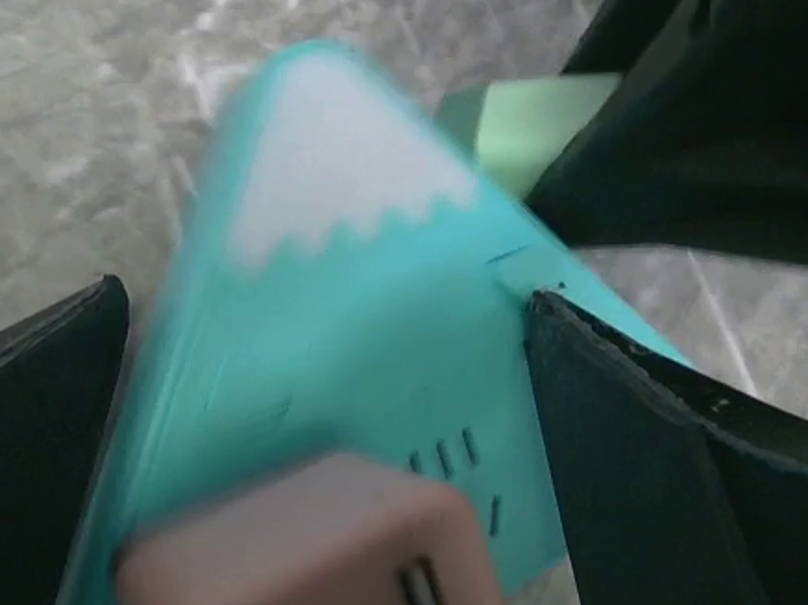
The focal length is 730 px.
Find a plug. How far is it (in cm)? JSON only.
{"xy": [348, 555], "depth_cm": 8.8}
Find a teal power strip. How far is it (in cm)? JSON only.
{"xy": [357, 272], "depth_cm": 13.8}
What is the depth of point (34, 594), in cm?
10.9
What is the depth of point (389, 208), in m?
0.14
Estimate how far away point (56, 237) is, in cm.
16.4
